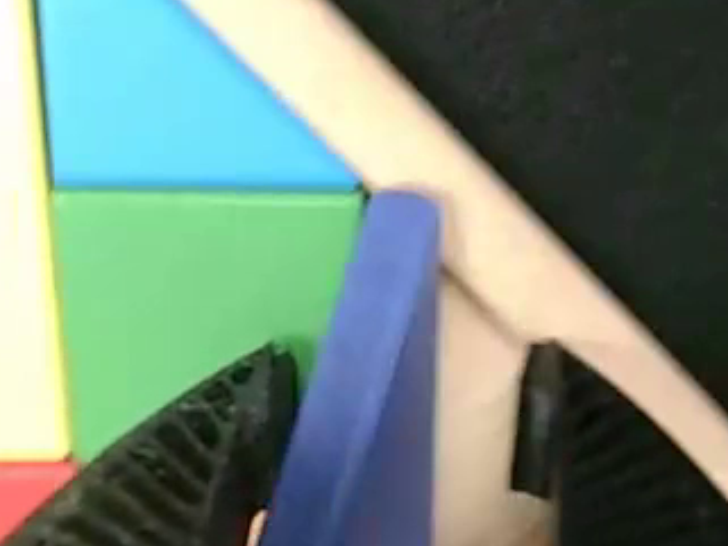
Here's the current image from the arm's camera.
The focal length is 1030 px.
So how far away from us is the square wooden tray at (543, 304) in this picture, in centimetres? The square wooden tray at (543, 304) sits 12.6 centimetres from the camera.
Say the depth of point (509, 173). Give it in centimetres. Point (509, 173) sits 12.4 centimetres from the camera.
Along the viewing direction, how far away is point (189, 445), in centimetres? Seen from the camera, point (189, 445) lies at a depth of 11.0 centimetres.
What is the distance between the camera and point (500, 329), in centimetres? Relative to the camera, point (500, 329) sits at a depth of 12.8 centimetres.
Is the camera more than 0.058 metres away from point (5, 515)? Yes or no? yes
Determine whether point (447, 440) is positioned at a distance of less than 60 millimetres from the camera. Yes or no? no
